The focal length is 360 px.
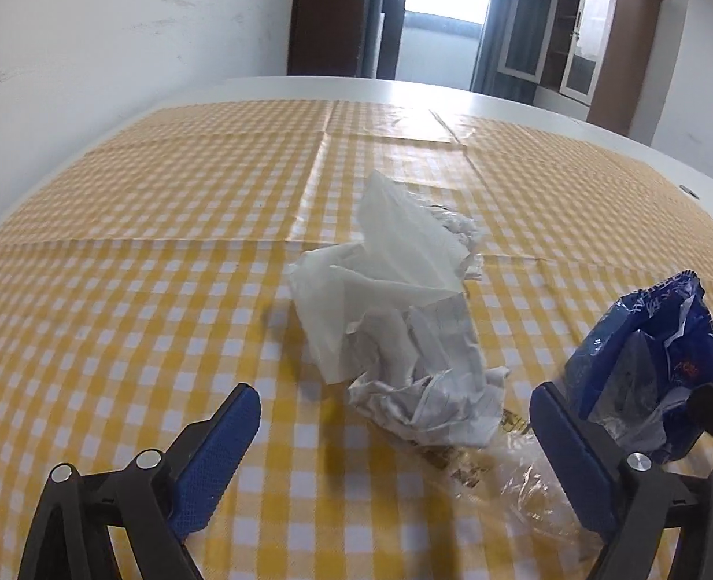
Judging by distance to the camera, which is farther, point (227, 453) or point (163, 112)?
point (163, 112)

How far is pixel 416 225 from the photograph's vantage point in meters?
0.157

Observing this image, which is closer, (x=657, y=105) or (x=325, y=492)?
(x=325, y=492)

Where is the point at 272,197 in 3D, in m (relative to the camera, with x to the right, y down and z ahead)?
(-0.076, -0.081, 0.303)

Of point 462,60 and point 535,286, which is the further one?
point 462,60

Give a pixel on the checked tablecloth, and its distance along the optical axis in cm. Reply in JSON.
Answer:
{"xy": [102, 315], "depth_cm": 18.5}

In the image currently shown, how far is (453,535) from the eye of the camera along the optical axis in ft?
0.364

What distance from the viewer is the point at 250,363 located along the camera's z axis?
0.170 meters

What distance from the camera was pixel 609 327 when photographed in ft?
0.488

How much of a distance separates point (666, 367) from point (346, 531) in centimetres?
16.3

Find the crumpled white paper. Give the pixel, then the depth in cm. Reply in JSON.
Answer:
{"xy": [391, 315], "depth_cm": 13.9}

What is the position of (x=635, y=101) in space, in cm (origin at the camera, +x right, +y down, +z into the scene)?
(193.0, -136.7, 167.0)

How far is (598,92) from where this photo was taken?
5.611 feet

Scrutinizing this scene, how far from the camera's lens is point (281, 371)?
0.169 metres

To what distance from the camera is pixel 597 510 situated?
55mm

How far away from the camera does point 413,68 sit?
3008 millimetres

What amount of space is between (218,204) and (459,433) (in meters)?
0.267

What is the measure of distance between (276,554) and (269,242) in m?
0.199

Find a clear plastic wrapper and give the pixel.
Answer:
(524, 472)

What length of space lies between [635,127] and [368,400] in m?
2.807
